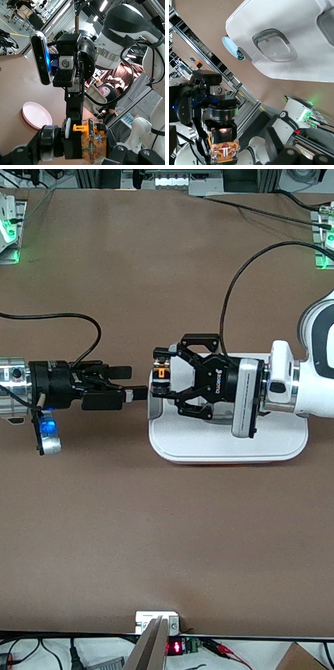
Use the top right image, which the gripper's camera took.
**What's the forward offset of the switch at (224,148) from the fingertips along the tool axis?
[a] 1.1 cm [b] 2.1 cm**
[b] 2.1 cm

